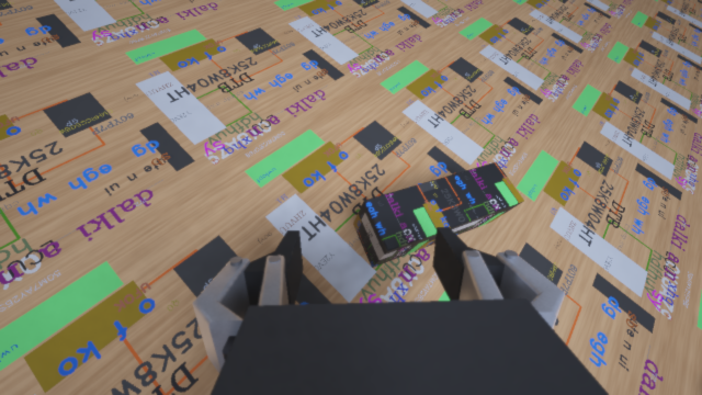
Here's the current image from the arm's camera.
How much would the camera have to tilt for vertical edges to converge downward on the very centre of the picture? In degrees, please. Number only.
30
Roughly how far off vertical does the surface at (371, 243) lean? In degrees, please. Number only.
0
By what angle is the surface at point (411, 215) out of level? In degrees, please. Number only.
0
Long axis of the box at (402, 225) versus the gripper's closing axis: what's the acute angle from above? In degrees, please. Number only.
21
